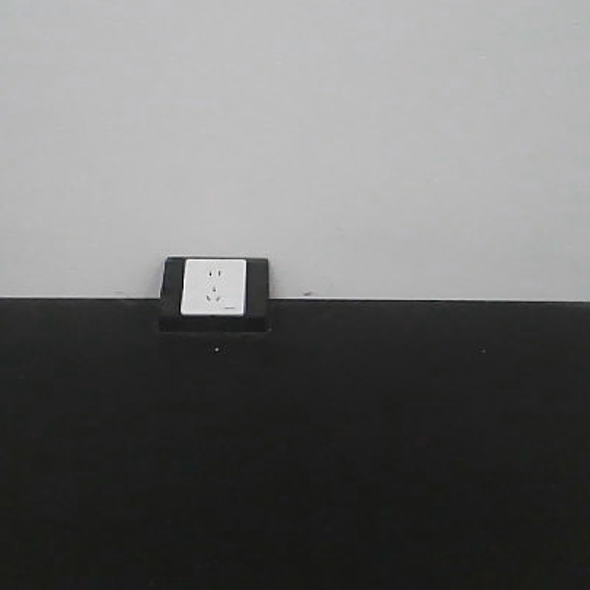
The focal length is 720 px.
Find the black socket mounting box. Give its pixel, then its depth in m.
(197, 295), 0.970 m
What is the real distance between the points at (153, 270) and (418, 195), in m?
0.391
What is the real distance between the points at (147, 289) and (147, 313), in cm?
4.1
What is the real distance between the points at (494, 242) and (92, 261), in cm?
57.2
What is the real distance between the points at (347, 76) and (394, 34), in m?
0.077
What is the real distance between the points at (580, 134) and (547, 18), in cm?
16.5
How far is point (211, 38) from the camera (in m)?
0.897
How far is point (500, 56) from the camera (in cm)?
90.8
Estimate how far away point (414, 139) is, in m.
0.947
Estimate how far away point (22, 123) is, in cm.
94.7
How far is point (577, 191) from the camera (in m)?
0.991
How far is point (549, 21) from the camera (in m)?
0.891
